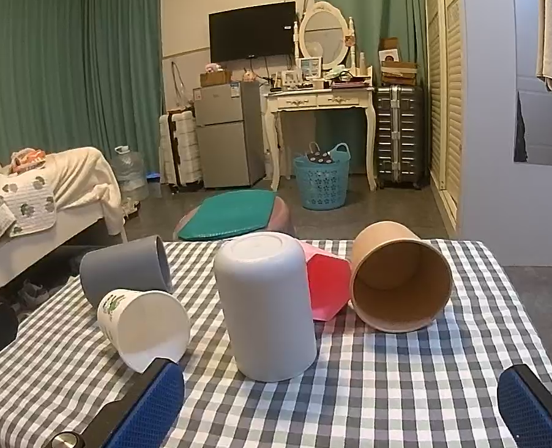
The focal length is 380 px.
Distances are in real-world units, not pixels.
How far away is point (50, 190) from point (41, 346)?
1296mm

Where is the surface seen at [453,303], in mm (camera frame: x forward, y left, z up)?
(327, -169, -76)

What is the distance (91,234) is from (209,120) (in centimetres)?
129.6

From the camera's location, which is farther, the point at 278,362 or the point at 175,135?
the point at 175,135

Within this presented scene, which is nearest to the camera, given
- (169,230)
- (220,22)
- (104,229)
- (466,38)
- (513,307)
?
(513,307)

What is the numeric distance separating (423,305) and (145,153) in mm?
3586

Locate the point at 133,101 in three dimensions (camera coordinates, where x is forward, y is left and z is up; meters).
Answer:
(3.391, 1.426, 1.203)

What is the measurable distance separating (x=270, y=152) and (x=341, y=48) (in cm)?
94.3

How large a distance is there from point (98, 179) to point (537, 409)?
190.5 cm

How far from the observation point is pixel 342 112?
8.598 ft

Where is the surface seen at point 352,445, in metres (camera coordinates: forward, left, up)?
(0.203, -0.043, -0.139)

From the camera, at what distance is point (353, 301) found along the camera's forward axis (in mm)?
301

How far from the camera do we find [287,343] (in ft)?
0.874

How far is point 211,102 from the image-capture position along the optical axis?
2717 mm

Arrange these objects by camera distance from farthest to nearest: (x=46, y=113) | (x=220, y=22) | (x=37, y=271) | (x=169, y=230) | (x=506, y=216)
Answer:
(x=46, y=113) > (x=220, y=22) > (x=169, y=230) > (x=37, y=271) > (x=506, y=216)

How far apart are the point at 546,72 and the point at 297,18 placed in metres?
2.085

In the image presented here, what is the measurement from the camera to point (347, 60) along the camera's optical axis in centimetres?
257.5

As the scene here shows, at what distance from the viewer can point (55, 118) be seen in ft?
10.137

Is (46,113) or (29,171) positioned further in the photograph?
(46,113)

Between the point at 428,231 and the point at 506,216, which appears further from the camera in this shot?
the point at 428,231

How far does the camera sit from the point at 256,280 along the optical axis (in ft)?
0.818

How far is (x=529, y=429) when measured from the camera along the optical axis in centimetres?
6.9

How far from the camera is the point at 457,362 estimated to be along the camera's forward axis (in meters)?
0.257
